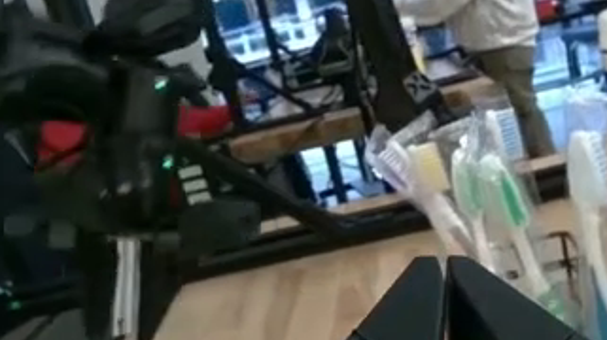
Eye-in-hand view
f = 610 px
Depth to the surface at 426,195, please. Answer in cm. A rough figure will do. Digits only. 30
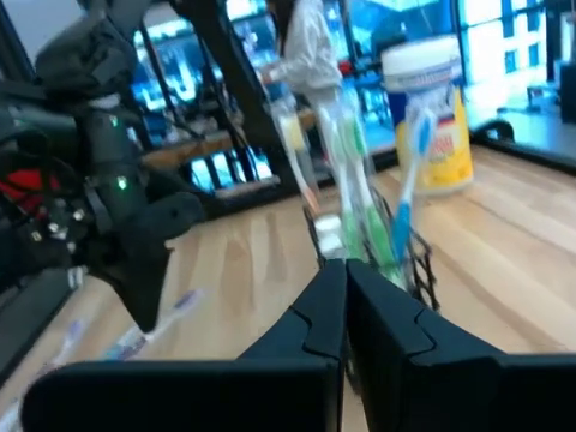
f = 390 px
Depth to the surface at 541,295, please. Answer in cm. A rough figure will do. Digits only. 33
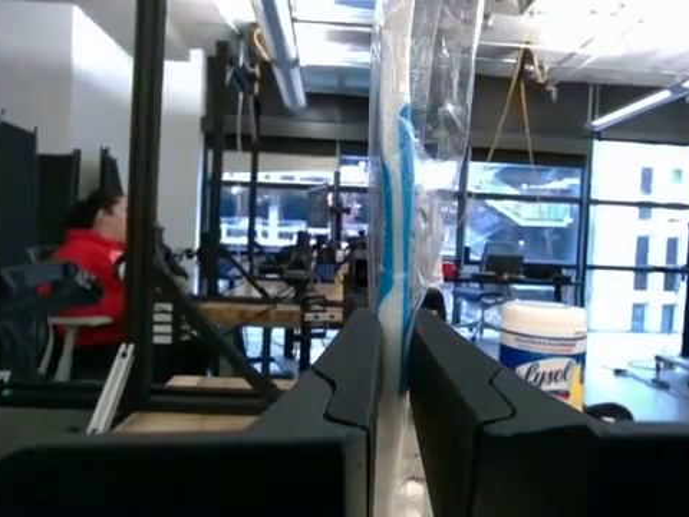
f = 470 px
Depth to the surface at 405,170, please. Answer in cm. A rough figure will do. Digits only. 10
